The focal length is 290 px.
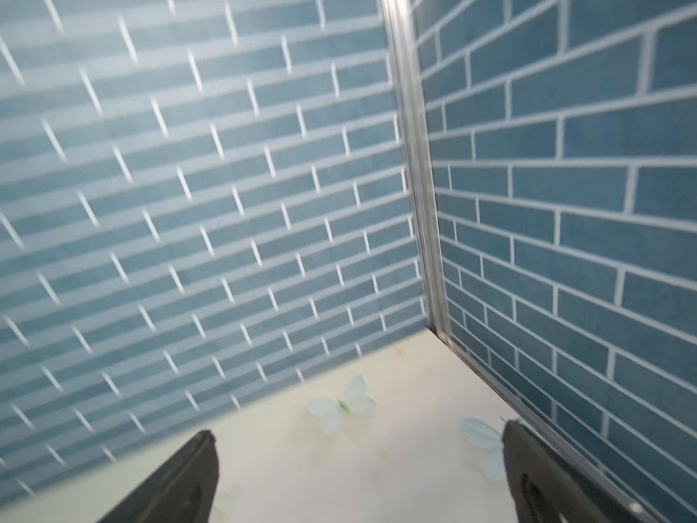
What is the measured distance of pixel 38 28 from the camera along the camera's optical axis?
36.7 centimetres

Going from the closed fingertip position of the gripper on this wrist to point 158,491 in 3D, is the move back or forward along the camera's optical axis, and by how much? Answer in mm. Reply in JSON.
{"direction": "back", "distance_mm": 26}

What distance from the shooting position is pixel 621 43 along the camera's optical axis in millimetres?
219

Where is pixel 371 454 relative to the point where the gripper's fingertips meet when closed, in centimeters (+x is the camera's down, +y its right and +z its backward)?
(19.1, 3.0, -29.8)

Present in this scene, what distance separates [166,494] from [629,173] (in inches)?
13.40

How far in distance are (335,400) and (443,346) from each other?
0.222 m

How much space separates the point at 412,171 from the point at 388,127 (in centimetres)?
7.9

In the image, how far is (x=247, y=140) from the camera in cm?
44.6

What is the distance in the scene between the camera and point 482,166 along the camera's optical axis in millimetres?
393

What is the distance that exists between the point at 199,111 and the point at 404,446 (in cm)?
51.9

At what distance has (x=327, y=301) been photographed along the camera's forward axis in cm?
53.6

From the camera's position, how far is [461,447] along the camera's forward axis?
368 mm

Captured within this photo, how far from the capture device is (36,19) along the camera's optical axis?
36.4 centimetres

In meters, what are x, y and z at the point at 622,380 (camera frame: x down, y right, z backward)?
(0.111, 0.273, -0.286)

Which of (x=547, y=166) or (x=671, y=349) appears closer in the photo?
(x=671, y=349)

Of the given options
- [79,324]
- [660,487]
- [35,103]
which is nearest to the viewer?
[660,487]

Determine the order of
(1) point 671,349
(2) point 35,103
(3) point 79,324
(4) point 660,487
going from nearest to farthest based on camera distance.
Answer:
(1) point 671,349, (4) point 660,487, (2) point 35,103, (3) point 79,324

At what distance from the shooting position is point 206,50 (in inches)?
16.06

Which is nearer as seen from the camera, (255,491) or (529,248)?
(529,248)

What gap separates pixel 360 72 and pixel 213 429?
1.987ft

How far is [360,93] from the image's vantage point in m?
0.462

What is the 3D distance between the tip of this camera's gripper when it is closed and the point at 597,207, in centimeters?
30.2

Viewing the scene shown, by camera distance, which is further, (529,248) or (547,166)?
(529,248)

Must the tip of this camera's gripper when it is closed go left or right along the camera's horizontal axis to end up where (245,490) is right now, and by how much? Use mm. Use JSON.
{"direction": "left", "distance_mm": 143}

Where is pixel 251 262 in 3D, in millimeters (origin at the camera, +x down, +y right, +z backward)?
(3, -161, -490)

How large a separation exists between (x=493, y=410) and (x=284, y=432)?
0.319 meters

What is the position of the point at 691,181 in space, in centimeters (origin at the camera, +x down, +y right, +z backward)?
(-5.2, 23.9, -20.2)
